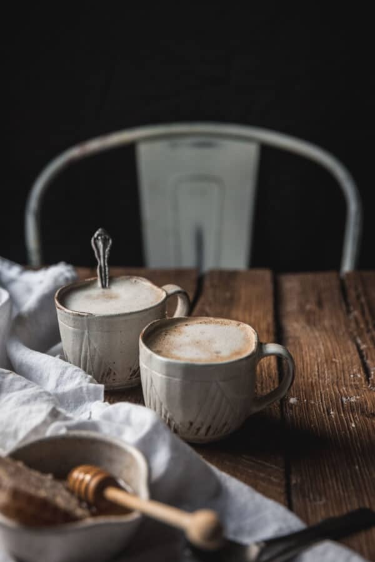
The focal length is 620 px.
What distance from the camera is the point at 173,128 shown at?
4.70 ft

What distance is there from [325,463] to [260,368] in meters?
0.19

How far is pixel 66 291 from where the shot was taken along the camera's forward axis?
2.21 feet

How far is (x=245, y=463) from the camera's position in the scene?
0.53 m

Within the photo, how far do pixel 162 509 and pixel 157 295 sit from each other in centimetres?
33

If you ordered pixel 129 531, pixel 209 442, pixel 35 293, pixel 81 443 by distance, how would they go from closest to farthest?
pixel 129 531, pixel 81 443, pixel 209 442, pixel 35 293

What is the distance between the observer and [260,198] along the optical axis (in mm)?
1717

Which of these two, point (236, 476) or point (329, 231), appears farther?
point (329, 231)

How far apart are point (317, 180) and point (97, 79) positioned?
2.16ft

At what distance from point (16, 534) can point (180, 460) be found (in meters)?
0.14

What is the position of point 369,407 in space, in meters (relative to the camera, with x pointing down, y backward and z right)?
(0.13, -0.62, 0.18)

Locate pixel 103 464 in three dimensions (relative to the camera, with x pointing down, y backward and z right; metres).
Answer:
(0.14, -0.46, -0.06)

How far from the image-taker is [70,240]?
1.81m

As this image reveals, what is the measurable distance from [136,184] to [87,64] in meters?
0.35

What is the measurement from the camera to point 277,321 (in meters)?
0.87

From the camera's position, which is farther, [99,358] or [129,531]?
[99,358]

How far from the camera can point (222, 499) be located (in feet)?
1.56

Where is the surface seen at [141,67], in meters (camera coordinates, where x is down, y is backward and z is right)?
(-0.57, -1.65, -0.12)

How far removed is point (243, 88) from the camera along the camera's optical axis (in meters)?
1.64

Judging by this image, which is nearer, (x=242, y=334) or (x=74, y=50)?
(x=242, y=334)

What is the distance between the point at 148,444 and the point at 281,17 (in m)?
1.38

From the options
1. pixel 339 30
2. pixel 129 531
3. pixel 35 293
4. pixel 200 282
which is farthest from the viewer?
pixel 339 30

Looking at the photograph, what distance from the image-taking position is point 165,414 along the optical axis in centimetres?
54
